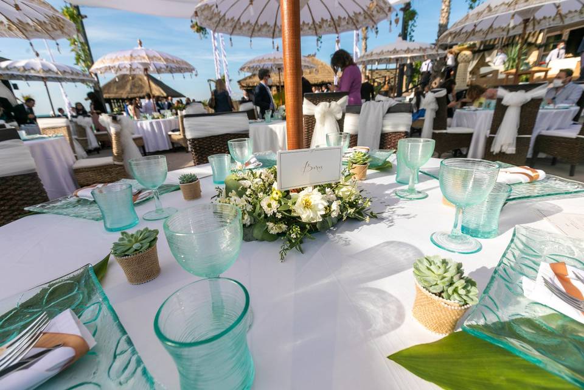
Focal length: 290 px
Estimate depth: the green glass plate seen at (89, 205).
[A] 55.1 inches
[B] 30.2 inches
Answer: [B]
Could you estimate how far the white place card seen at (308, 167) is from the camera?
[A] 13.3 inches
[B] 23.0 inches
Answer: [B]
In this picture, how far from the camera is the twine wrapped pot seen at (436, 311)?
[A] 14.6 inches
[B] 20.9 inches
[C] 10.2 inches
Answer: [A]
